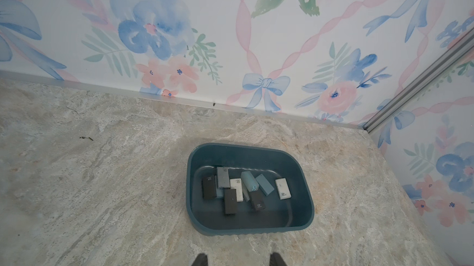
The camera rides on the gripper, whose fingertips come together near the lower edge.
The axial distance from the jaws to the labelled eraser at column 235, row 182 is 26.2 centimetres.
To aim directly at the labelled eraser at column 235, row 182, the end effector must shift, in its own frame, down.
